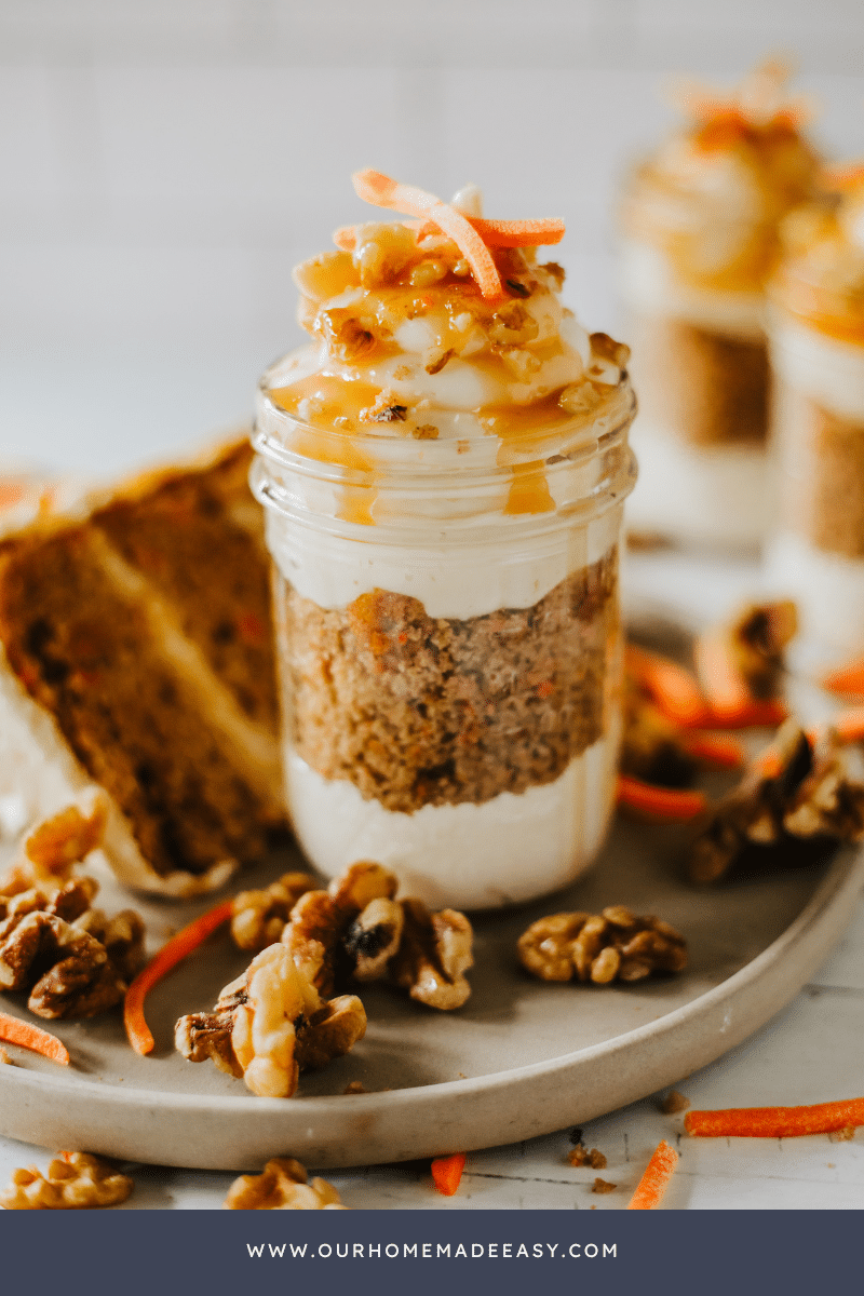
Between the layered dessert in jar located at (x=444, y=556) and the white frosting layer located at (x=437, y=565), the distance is 2 millimetres.
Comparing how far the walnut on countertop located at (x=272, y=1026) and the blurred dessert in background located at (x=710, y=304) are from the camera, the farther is the blurred dessert in background.
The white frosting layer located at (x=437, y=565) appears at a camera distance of 373 millimetres.
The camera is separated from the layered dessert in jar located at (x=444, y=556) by 372 millimetres.
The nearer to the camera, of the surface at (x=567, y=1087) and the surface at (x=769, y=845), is the surface at (x=567, y=1087).
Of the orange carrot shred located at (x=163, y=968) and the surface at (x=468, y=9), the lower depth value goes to the orange carrot shred located at (x=163, y=968).
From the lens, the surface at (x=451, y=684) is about 382 millimetres away.
